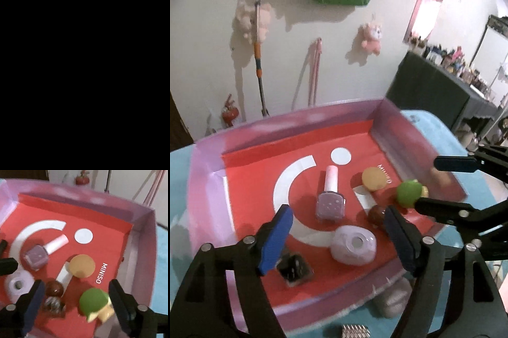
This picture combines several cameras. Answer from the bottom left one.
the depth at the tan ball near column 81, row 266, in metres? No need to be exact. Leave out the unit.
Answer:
0.19
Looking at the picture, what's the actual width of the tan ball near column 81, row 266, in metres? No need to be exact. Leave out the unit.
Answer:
0.04
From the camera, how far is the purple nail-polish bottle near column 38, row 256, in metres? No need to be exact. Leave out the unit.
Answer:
0.20
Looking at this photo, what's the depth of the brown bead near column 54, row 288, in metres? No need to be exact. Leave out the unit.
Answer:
0.17
